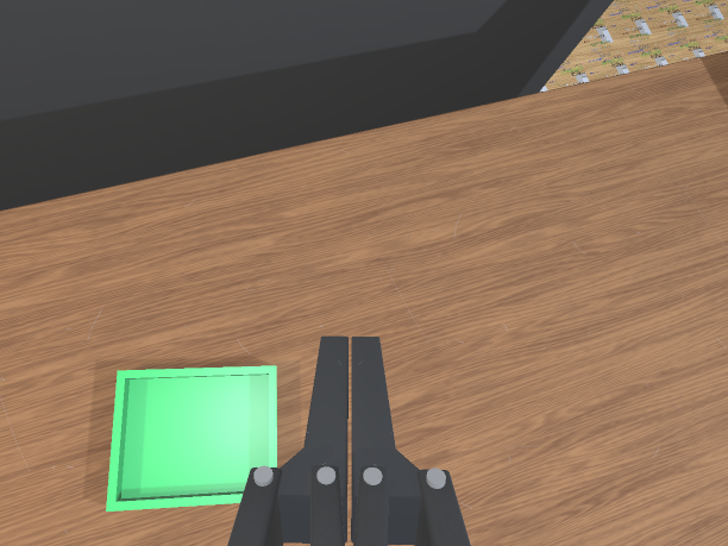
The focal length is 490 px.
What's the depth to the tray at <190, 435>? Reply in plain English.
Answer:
The distance from the camera to the tray at <190, 435> is 40.8 centimetres.
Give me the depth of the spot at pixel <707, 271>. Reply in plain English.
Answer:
The spot at pixel <707, 271> sits 53.7 centimetres from the camera.
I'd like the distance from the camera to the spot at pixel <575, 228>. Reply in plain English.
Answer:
The spot at pixel <575, 228> appears at a camera distance of 52.6 centimetres.
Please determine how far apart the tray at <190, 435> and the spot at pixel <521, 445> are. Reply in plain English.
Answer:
Measured point to point, the tray at <190, 435> and the spot at pixel <521, 445> are 29.6 centimetres apart.
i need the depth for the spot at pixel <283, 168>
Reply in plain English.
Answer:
The camera sees the spot at pixel <283, 168> at a depth of 49.0 centimetres.
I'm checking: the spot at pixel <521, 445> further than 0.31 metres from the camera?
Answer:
yes
